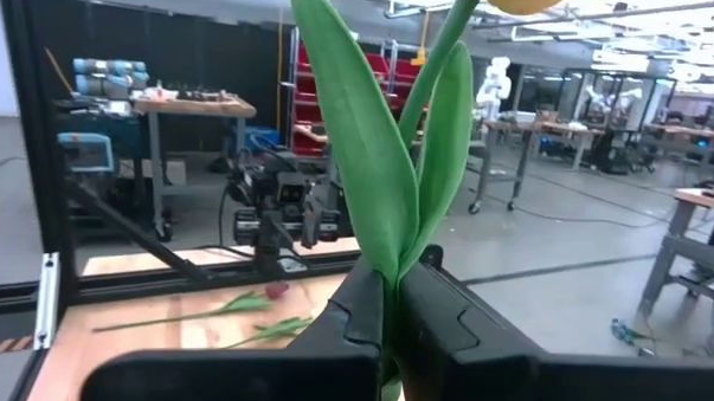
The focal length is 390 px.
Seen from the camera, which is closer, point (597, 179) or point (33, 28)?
point (33, 28)

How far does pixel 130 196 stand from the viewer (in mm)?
2685

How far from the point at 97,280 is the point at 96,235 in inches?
88.60

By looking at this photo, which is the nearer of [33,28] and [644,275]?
[33,28]

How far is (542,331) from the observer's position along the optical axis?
2.198 m

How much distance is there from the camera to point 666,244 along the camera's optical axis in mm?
2421

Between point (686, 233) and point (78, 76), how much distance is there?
3.946m

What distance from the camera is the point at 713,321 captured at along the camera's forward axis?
8.180ft

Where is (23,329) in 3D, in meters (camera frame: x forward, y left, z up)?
(0.612, 0.546, -0.211)

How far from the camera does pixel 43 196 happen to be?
1.972 feet

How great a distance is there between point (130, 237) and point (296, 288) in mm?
330

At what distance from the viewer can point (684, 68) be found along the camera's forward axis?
5169 millimetres

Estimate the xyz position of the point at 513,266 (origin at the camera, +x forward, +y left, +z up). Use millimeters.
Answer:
(2971, -1215, -517)

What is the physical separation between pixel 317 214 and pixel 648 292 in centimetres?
285.6

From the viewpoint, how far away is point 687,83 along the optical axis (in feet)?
16.973

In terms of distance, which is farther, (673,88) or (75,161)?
(673,88)

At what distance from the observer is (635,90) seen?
5385 mm

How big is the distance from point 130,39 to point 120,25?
0.157 m

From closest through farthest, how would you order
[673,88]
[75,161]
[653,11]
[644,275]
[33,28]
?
1. [33,28]
2. [75,161]
3. [644,275]
4. [653,11]
5. [673,88]

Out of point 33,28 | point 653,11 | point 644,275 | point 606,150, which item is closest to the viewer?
point 33,28

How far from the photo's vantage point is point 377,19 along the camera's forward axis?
15.759 feet

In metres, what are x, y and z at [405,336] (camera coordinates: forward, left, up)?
(0.084, -0.011, -0.030)
